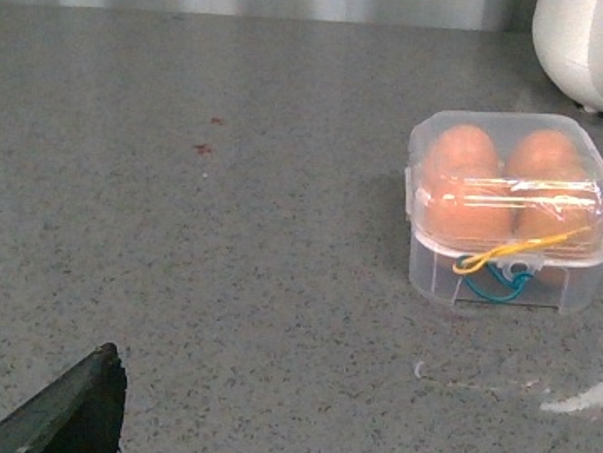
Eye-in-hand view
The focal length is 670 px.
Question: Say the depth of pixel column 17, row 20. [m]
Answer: approximately 0.719 m

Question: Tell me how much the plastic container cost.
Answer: Can't tell from the photo.

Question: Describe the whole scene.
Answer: A speckled grey surface fills most of the view, with a clear plastic container of brown eggs on the right and yellow and teal bands at its front. Part of a rounded white object shows in the top right corner, and a dark object pokes in at the bottom left. There are a few small reddish marks on the surface and a pale streak near the lower right.

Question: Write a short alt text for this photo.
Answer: A clear plastic container of brown eggs sits on a speckled grey surface.

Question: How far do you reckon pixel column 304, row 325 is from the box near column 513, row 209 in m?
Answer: approximately 0.111 m

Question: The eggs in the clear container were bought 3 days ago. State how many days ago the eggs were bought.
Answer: The eggs were bought 3 days ago.

